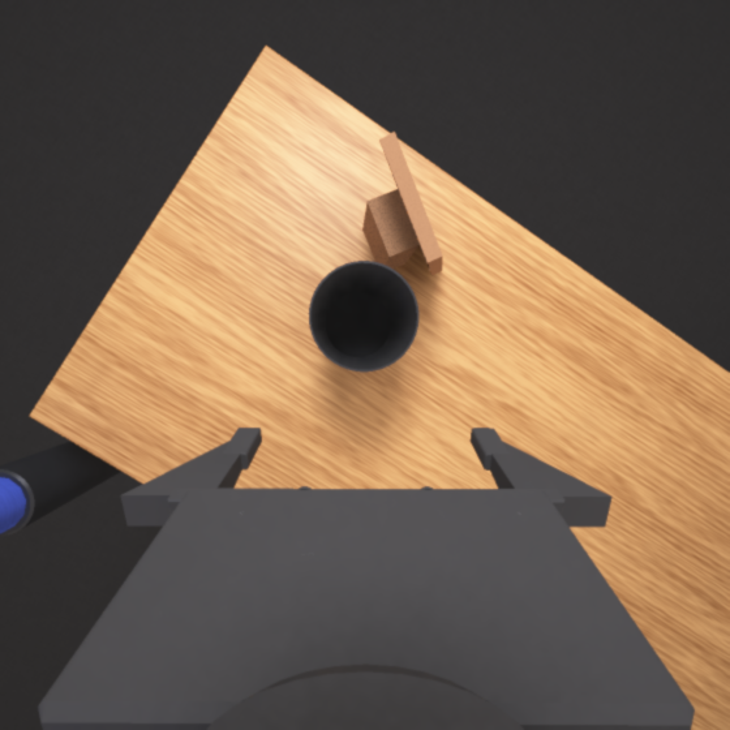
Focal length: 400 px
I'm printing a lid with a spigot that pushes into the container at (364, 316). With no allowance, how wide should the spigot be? Approx. 10.3 centimeters
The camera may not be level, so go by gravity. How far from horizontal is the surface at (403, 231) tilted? Approx. 0 degrees
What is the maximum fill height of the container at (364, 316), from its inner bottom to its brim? Approx. 16.2 centimeters
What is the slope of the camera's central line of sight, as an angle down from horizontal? Approx. 86 degrees
